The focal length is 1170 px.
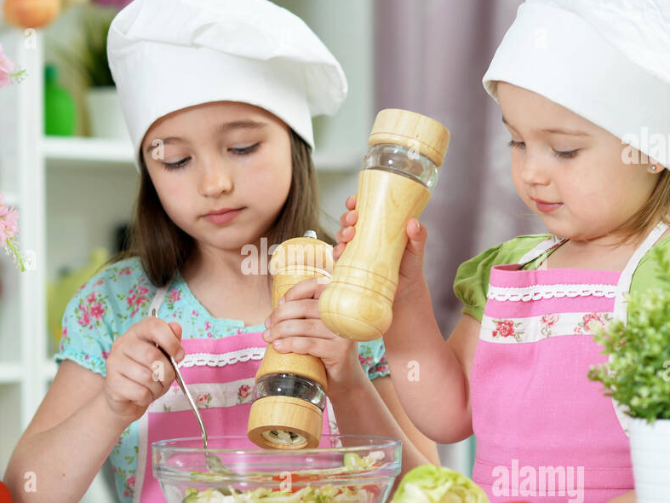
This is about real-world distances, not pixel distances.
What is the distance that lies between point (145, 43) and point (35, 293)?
48.1 inches

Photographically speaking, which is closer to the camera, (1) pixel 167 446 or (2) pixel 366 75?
(1) pixel 167 446

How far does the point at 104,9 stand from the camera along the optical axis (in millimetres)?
2725

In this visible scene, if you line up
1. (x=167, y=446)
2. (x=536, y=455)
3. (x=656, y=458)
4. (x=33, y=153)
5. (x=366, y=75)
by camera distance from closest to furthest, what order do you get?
(x=656, y=458) < (x=167, y=446) < (x=536, y=455) < (x=33, y=153) < (x=366, y=75)

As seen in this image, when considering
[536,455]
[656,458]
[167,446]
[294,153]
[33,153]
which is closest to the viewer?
[656,458]

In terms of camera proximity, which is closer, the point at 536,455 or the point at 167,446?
the point at 167,446

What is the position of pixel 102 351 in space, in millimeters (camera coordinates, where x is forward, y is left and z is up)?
(1420, 285, -123)

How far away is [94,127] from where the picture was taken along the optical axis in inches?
103

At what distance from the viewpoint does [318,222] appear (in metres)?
1.45

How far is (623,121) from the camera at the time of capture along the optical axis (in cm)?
106

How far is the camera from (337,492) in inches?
36.3

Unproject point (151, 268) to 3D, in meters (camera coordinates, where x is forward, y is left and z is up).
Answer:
(1.49, 0.24, -0.02)

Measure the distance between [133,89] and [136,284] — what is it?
301 mm

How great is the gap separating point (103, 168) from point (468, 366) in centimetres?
165

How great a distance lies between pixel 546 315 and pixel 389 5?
169 cm

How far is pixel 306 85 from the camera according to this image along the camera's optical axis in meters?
1.41

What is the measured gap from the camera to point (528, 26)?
3.61 feet

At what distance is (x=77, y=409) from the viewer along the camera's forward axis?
1.37m

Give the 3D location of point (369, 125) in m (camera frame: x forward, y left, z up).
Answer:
(2.88, -0.08, 0.31)

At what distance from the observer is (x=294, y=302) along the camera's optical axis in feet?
3.53

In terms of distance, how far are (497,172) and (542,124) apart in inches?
57.2

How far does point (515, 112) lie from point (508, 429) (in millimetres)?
314

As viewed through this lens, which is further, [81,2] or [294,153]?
[81,2]
